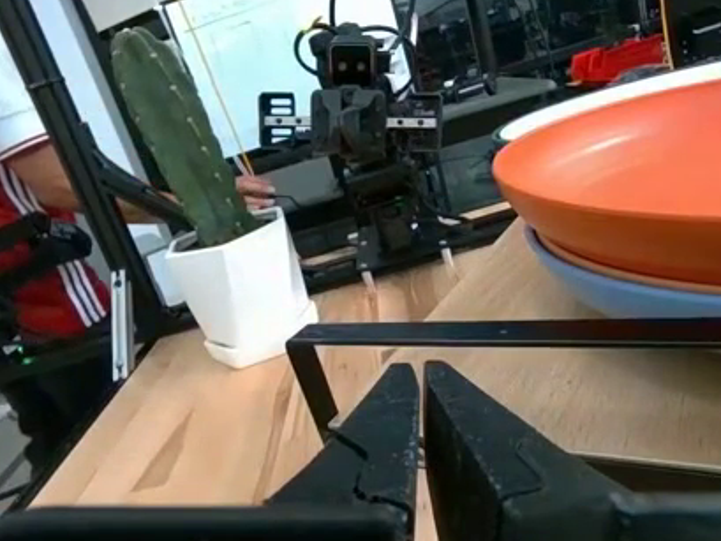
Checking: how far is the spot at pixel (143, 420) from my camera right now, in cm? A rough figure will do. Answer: 58 centimetres or so.
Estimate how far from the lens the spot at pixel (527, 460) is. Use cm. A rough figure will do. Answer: Its depth is about 7 centimetres.
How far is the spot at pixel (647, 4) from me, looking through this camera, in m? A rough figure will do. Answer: I'd say 2.67 metres.
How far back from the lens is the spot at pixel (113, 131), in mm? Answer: About 3700 millimetres from the camera.
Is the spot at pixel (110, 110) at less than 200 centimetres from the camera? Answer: no
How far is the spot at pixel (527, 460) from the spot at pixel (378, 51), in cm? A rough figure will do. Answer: Close to 57 centimetres.
